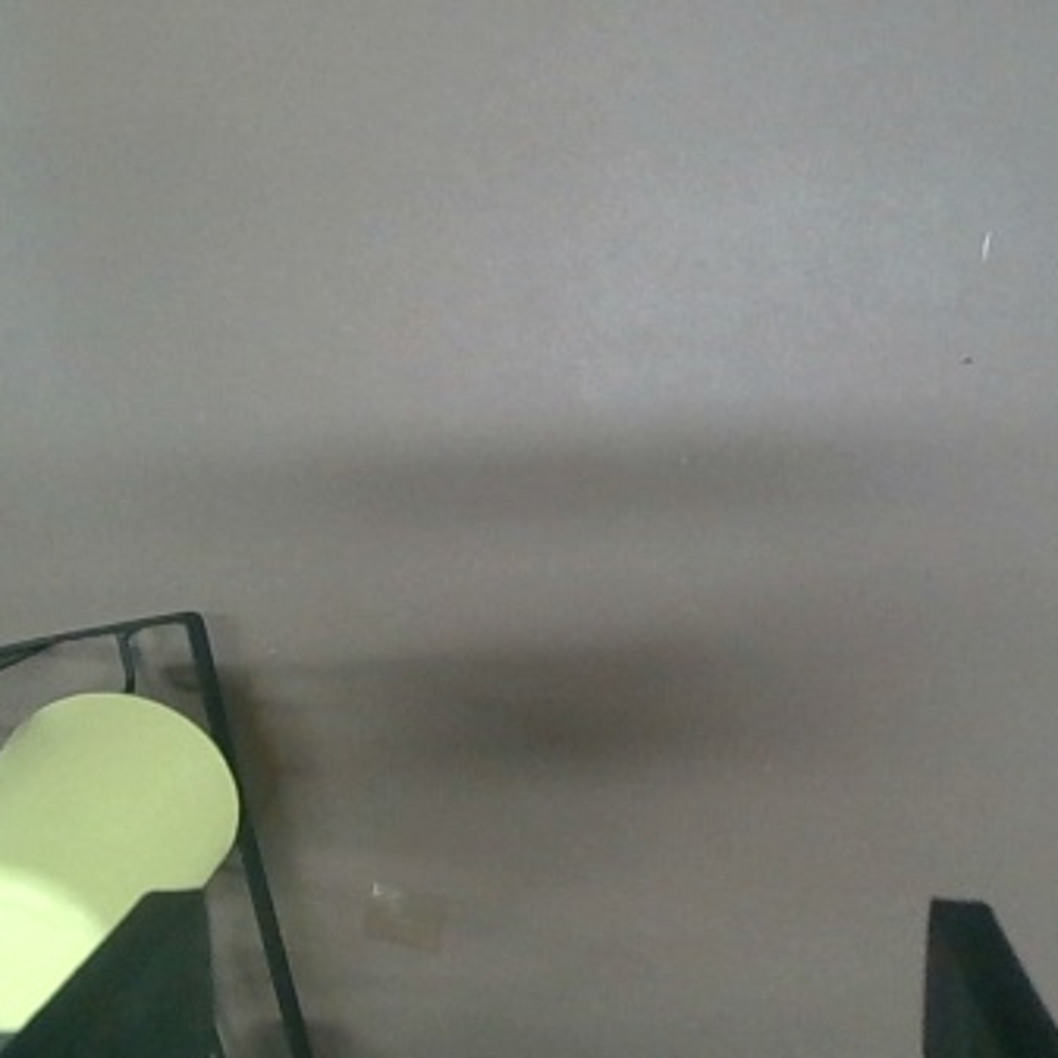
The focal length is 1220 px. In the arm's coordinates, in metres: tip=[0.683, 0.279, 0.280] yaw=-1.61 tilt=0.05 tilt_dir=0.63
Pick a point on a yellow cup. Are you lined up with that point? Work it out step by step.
Yellow cup: pixel (61, 861)
Where the gripper would land: (650, 587)
Gap right in the picture ≈ -0.149 m
Gap up in the picture ≈ -0.049 m
Picture right, in the arm's axes = (cos(yaw), sin(yaw)) = (cos(-1.61), sin(-1.61)) = (-0.039, -0.999)
Picture up, in the arm's axes = (-sin(yaw), cos(yaw)) = (0.999, -0.039)
Move = gap right · picture right + gap up · picture up = -0.149 · (-0.039, -0.999) + (-0.049) · (0.999, -0.039) = (-0.043, 0.151) m
Target = tip + move = (0.683, 0.279) + (-0.043, 0.151) = (0.640, 0.430) m
Distance to move = √((-0.043)² + 0.151²) = 0.157 m
Lined up (within 0.02 m)? 0.157 ≥ 0.02, so no
